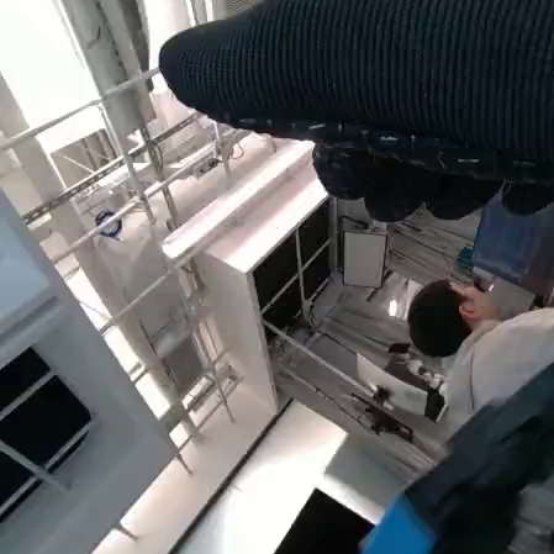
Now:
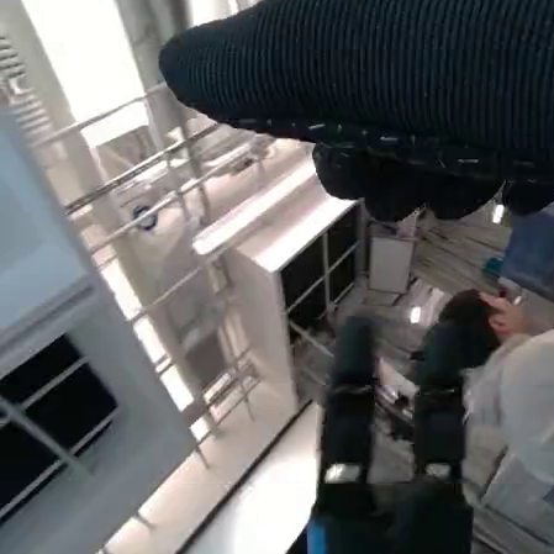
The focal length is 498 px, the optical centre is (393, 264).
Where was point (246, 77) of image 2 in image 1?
on the gripper
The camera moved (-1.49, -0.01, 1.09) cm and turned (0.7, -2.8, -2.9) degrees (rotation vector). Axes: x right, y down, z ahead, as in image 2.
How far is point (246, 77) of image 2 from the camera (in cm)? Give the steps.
In image 1: it moves with the camera, so can't triangulate
Depth by eye ~ 8.0 cm
